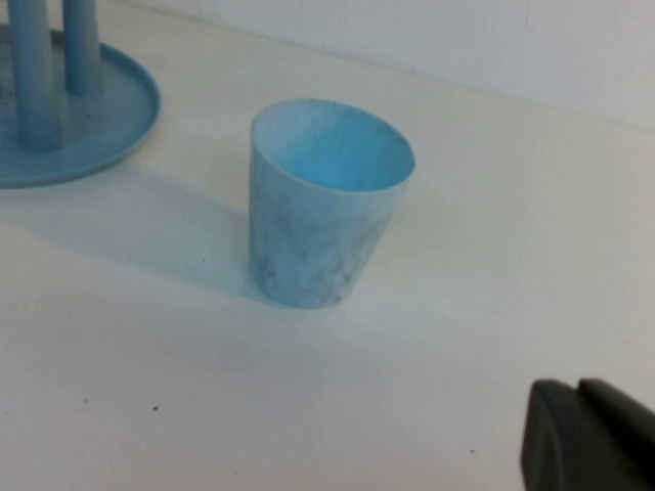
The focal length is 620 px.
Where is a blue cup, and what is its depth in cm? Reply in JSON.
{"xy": [324, 199], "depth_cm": 25.9}
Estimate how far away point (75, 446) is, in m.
0.24
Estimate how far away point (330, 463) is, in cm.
26.2
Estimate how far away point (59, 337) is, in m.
0.28
